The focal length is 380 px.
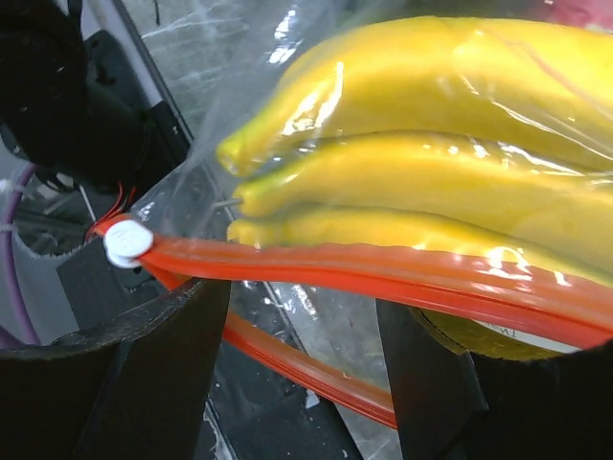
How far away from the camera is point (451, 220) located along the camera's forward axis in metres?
0.104

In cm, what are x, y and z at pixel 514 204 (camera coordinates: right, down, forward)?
(5.2, -0.6, 9.8)

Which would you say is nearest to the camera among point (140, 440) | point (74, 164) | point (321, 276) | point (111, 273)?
point (140, 440)

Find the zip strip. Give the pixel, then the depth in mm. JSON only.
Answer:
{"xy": [383, 273], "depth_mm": 96}

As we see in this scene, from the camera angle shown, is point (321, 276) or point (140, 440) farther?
point (321, 276)

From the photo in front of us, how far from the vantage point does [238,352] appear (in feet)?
0.762

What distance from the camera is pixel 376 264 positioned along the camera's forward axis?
9.9cm

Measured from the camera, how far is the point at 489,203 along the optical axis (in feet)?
0.326

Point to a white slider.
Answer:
(127,242)

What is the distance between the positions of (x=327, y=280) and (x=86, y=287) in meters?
0.229

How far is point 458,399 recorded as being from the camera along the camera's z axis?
6.1 centimetres

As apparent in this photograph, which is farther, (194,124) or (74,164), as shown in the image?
(194,124)

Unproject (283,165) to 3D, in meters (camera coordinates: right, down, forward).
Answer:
(-0.009, -0.019, 0.116)

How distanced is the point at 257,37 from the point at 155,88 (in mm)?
87

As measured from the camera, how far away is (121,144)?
0.237 m

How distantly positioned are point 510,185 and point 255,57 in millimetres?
219

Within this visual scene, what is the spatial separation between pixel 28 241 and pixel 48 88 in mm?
167

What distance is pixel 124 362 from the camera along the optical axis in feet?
0.225

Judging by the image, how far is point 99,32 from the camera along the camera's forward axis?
0.298m
